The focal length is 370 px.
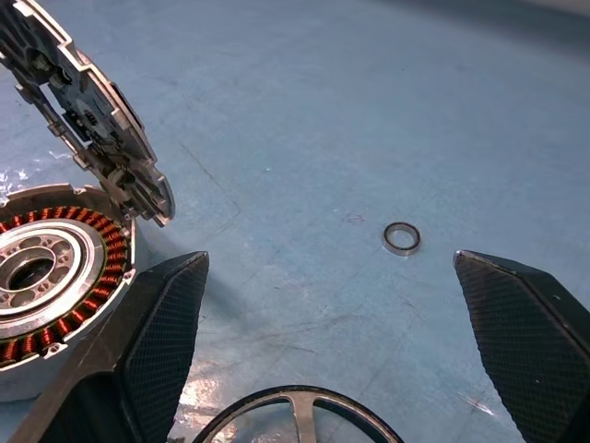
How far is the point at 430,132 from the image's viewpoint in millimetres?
263

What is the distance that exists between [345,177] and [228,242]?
85 millimetres

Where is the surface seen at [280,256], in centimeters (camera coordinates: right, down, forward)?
(-0.5, 1.8, 19.2)

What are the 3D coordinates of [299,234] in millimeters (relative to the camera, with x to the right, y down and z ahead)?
(4, 7, 201)

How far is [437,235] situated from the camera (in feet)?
0.656

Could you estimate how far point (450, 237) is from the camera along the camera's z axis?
0.199m

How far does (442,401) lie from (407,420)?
0.017 metres

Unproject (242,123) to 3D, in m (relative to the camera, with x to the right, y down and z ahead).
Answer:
(-0.036, -0.073, 0.269)

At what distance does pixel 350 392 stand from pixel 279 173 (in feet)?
0.448

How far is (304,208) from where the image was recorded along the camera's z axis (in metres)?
0.214

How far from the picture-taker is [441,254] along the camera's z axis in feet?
0.629

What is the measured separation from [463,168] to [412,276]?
0.317ft

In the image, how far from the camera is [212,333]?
0.163 m

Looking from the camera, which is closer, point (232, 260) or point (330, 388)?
point (330, 388)

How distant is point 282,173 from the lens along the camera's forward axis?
0.233m

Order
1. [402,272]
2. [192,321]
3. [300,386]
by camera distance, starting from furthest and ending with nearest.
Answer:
[402,272] → [300,386] → [192,321]

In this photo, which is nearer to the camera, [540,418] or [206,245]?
[540,418]

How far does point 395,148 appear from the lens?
0.250 meters

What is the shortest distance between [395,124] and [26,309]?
246 millimetres

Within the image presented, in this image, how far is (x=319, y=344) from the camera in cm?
16.0

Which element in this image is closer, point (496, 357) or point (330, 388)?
point (496, 357)

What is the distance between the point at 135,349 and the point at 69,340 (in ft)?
0.291

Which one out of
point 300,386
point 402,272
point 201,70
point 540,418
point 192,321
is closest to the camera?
point 540,418
